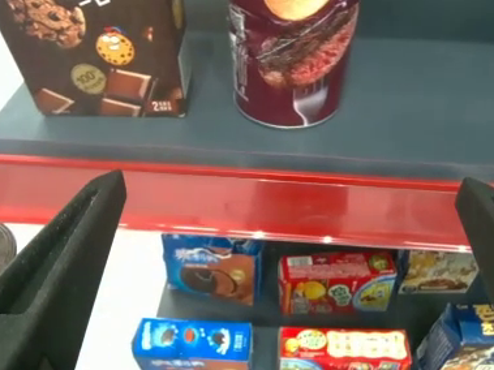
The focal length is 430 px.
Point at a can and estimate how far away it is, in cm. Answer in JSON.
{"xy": [292, 11], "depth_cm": 19.6}
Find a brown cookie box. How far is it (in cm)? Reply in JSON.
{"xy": [90, 25], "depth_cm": 21.0}
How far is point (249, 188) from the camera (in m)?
0.229
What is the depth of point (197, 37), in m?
0.314
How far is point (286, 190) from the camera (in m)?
0.228
